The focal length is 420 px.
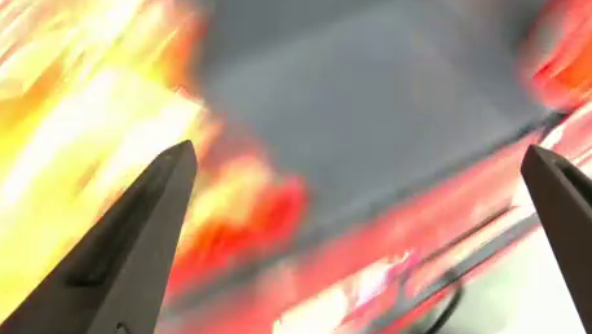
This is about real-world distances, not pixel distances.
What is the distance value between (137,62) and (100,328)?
139 mm

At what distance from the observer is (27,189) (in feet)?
0.619

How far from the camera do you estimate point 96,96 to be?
0.607 ft

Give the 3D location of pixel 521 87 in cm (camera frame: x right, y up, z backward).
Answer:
(15.2, 5.4, -27.9)

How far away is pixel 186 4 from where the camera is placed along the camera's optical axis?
0.315 meters

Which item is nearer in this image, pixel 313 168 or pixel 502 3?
pixel 313 168

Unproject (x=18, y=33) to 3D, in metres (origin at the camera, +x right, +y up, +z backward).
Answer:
(-0.114, 0.055, -0.188)

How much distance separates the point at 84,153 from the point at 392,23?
0.221 meters

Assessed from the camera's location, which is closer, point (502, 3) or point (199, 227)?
point (199, 227)

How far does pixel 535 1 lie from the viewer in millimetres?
318

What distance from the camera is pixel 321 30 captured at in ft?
0.993

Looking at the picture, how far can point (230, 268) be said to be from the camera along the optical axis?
22.0 cm

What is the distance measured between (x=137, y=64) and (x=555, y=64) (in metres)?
0.250

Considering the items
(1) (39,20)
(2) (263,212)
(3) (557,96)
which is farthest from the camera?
(3) (557,96)

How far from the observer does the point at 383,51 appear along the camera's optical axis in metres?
0.294

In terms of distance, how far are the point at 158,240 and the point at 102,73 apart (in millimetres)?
112

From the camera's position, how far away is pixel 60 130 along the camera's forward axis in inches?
7.34

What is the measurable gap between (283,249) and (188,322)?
0.058 m

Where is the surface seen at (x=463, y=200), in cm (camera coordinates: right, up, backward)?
(10.3, -2.1, -25.5)

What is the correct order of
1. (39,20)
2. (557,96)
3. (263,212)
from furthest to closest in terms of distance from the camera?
(557,96), (263,212), (39,20)

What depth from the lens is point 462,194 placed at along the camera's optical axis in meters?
0.252

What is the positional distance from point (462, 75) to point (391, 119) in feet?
0.211

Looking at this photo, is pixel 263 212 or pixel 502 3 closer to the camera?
pixel 263 212
